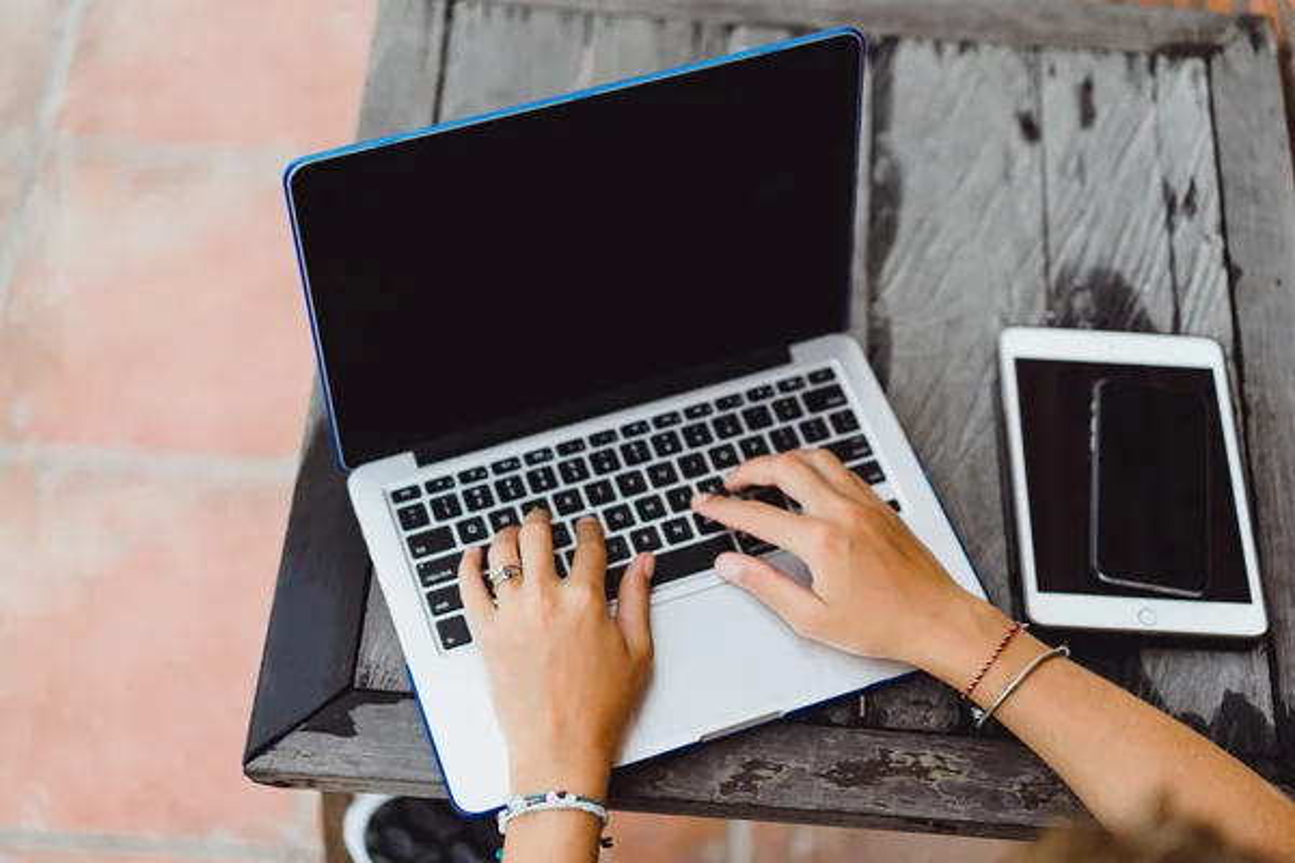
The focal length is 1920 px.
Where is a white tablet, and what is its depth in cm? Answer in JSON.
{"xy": [1127, 484], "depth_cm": 109.6}
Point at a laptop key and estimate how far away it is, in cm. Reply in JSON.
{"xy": [689, 559], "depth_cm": 108.0}
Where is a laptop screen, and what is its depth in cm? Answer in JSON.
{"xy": [579, 247], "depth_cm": 104.0}
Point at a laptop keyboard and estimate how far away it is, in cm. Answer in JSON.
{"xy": [629, 486], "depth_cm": 109.8}
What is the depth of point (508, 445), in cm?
110.6
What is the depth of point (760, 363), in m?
1.134
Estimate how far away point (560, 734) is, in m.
1.010
